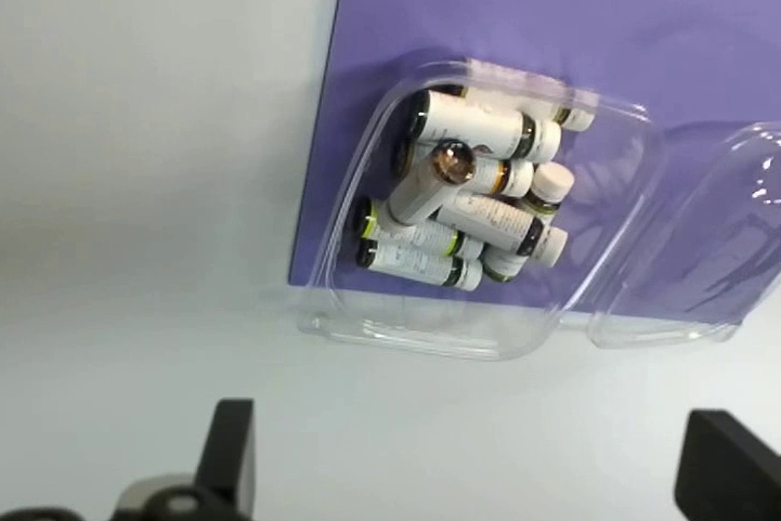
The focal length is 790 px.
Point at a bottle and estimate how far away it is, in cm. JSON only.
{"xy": [441, 270], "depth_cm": 49.0}
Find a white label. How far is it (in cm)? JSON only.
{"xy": [398, 259], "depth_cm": 48.2}
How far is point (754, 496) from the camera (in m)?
0.133
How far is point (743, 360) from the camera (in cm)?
61.1
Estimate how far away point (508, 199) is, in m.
0.464
